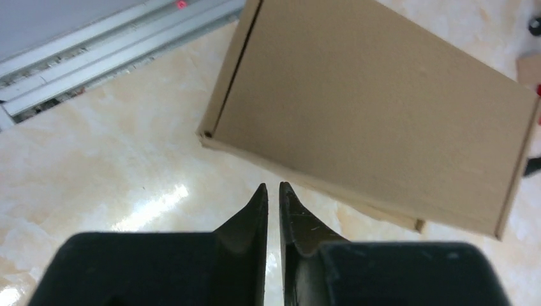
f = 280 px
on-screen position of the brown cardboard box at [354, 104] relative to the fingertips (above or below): above
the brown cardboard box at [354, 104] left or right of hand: right
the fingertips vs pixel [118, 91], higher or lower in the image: lower
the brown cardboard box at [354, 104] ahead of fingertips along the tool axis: 23 mm
